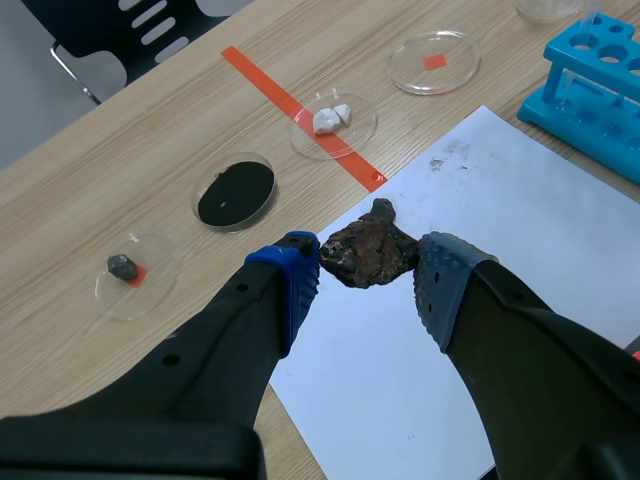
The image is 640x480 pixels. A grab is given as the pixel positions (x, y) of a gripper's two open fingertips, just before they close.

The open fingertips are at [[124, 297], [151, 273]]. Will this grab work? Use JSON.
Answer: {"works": false, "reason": "misses"}

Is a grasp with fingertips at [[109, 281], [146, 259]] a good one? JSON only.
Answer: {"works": true}

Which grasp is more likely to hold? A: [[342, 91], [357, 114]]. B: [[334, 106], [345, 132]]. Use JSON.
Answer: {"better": "B", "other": "slips"}

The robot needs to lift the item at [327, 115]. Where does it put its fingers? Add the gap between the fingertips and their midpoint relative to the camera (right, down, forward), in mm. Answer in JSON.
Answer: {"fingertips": [[319, 108], [349, 138]], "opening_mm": 60, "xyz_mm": [10, -129, 407]}

